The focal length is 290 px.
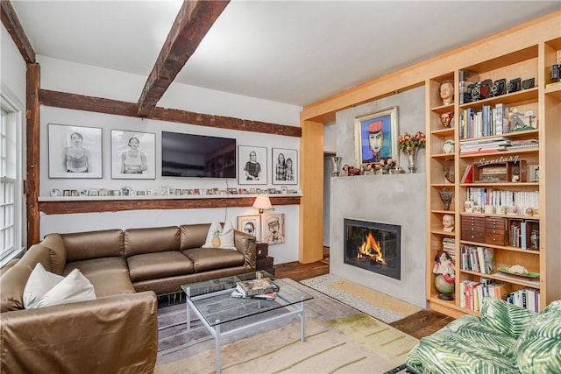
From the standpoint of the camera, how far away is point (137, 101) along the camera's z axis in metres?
3.90

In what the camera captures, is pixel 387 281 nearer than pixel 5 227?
No

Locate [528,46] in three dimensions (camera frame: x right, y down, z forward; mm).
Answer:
(2154, -1220, 2490)

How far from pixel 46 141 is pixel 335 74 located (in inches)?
143

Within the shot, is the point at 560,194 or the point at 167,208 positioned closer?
the point at 560,194

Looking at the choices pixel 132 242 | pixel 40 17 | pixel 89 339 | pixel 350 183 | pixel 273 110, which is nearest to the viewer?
pixel 89 339

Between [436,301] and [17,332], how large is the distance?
11.5 ft

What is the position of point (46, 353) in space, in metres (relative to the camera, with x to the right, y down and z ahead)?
(-1.21, 0.87, 1.49)

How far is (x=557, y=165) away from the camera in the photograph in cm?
255

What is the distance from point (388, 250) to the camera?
11.9 ft

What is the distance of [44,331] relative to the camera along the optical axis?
1.49 m

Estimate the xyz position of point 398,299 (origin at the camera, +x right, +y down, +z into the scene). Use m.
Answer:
(1.42, 1.36, 3.44)

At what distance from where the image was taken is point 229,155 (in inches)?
178

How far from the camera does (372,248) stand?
12.6ft

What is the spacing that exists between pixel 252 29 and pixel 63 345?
8.98 ft

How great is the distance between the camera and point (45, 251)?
2557 millimetres

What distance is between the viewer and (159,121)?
4059 millimetres

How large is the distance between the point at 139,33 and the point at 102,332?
8.65 ft

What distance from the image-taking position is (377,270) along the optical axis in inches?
148

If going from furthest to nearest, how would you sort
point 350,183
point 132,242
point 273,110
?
point 273,110
point 350,183
point 132,242

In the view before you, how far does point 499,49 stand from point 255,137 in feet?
10.9

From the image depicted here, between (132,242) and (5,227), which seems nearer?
(5,227)

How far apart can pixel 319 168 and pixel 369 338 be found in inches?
132
